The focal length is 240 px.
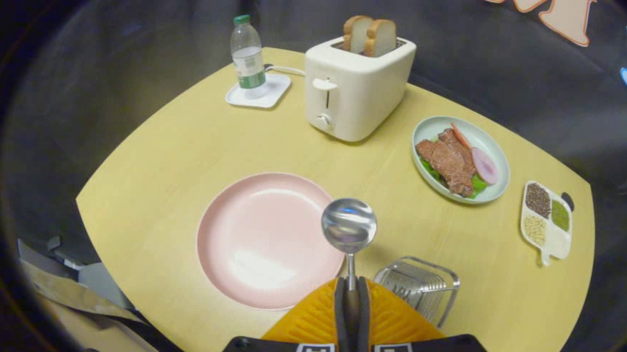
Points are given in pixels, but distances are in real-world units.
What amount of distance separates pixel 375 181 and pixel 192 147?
0.380m

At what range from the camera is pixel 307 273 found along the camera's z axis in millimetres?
286

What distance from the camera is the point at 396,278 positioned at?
25.8 centimetres

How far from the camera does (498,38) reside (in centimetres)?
33.0

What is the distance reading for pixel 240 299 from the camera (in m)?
0.252

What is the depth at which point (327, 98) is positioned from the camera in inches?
14.01

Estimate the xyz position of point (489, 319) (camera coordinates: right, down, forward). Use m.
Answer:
(0.251, 0.247, 0.210)

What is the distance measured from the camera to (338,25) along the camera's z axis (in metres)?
0.590

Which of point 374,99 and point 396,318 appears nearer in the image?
point 396,318

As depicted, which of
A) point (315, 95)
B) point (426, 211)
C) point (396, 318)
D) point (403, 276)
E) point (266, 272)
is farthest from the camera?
point (315, 95)

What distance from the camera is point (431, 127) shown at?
0.419 m

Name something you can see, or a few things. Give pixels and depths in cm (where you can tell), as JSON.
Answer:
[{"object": "yellow table", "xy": [162, 157], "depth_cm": 44.5}, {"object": "water bottle", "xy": [247, 57]}, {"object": "metal spoon", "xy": [349, 225]}, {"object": "wire cutlery holder", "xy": [420, 283]}, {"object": "white toaster", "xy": [355, 86], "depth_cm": 31.0}, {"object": "pink plate", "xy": [256, 236], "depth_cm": 32.5}]

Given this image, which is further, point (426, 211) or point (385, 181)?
point (385, 181)

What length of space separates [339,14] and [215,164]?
0.605 m

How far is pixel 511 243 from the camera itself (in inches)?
10.84

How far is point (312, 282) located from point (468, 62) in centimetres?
65.9

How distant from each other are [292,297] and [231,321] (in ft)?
0.356

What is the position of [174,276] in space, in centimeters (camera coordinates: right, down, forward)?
(-23.4, 17.5, 29.7)
